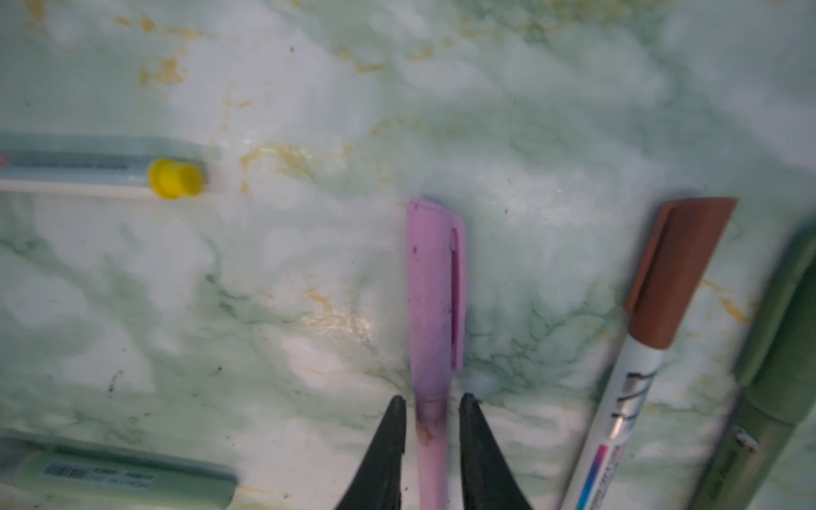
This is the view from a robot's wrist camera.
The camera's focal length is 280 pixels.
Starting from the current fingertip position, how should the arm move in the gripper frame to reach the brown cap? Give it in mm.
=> Right by 68 millimeters, then up by 47 millimeters, then forward by 5 millimeters.
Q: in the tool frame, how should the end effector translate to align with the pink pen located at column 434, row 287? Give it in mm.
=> Right by 2 millimeters, then up by 43 millimeters.
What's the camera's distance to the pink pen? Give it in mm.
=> 80 millimeters.
